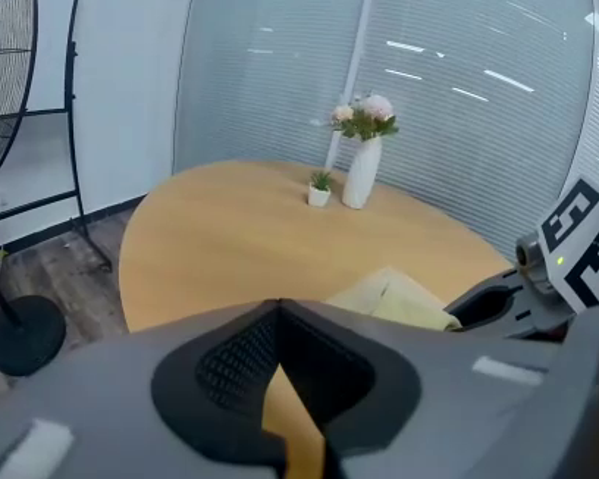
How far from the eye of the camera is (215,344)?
0.07 meters

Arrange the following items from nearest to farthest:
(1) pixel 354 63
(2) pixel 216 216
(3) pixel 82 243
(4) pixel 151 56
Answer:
(2) pixel 216 216 → (1) pixel 354 63 → (4) pixel 151 56 → (3) pixel 82 243

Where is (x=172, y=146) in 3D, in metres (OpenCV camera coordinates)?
(-0.914, -0.644, 1.339)

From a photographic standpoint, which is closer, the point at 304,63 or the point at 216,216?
the point at 216,216

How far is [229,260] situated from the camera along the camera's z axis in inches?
12.47

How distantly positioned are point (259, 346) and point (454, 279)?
468mm

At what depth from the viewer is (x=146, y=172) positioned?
4.296 feet

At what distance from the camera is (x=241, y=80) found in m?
0.95

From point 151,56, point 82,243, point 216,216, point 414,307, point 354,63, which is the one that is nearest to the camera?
point 414,307

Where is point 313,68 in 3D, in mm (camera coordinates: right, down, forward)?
(79, -771, 821)

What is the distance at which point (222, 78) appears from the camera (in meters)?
0.98

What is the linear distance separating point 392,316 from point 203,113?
1400mm

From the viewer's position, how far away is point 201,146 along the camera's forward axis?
3.997ft

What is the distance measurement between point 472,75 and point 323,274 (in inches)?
39.51

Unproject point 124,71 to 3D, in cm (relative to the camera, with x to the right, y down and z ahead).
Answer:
(-101.8, -93.0, 81.2)

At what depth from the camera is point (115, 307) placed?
85.4cm

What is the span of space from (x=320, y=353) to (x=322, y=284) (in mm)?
251

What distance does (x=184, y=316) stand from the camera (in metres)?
0.22

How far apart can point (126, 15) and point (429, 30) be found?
1571 millimetres

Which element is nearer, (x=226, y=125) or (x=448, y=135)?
(x=448, y=135)

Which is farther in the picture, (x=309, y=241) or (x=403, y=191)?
(x=403, y=191)

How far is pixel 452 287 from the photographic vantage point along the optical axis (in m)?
0.40

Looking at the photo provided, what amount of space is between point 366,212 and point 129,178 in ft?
5.00
